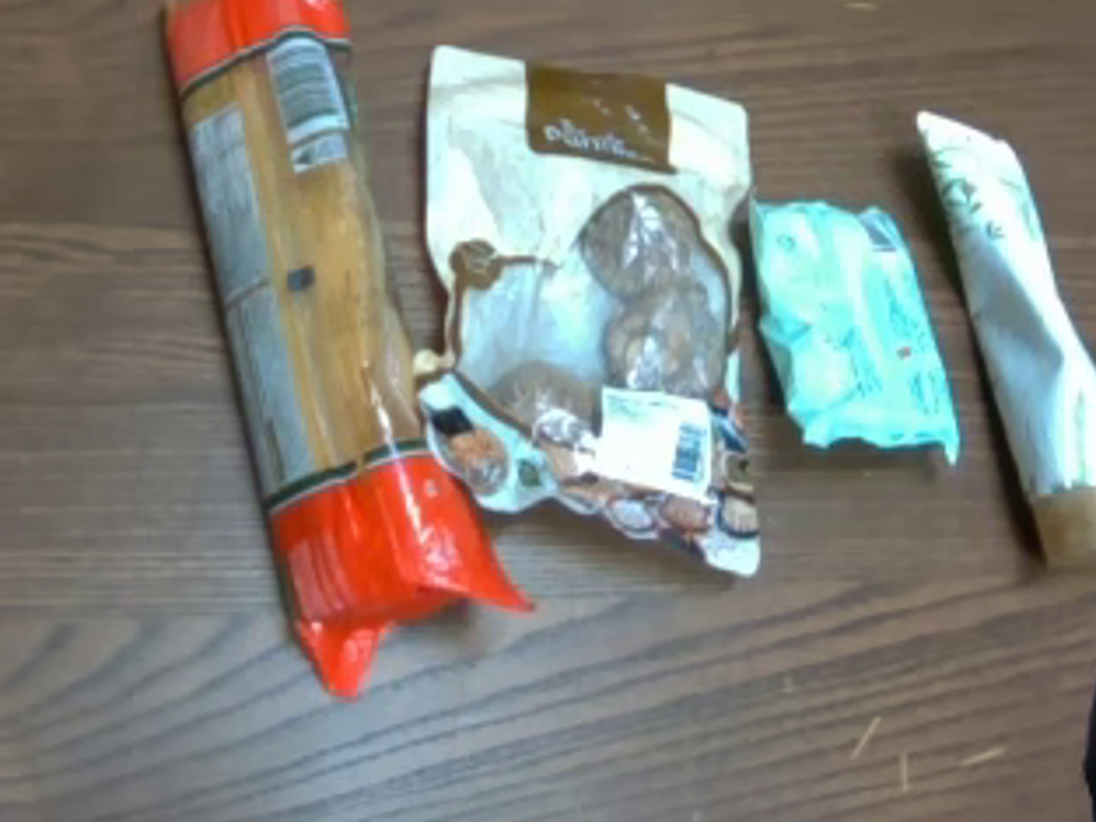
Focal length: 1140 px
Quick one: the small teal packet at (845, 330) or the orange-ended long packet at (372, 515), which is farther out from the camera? small teal packet
